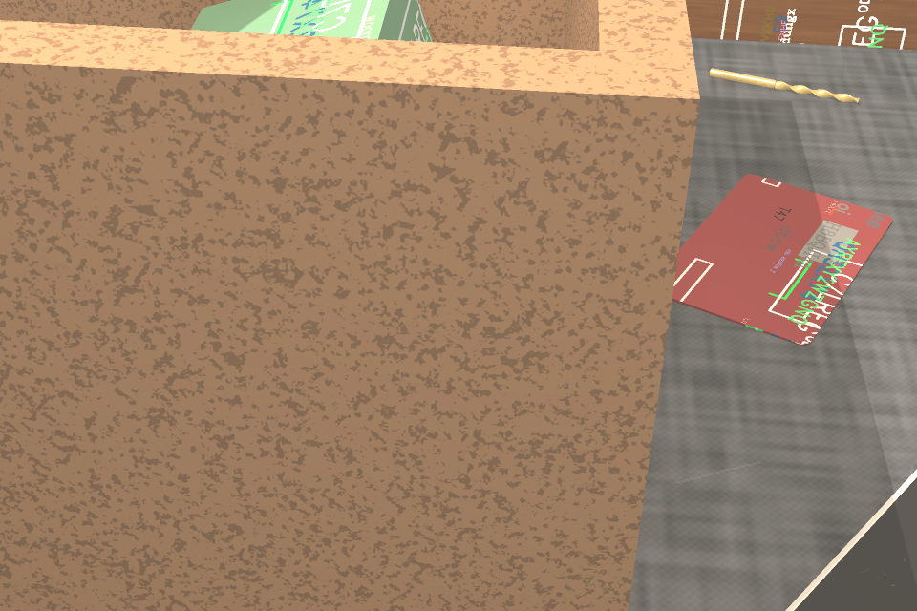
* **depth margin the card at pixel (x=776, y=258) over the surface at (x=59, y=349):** 242 millimeters
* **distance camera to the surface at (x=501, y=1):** 426 millimeters
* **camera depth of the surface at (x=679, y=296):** 424 millimeters
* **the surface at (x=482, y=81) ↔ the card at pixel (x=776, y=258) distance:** 290 millimeters
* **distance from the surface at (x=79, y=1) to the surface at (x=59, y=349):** 267 millimeters
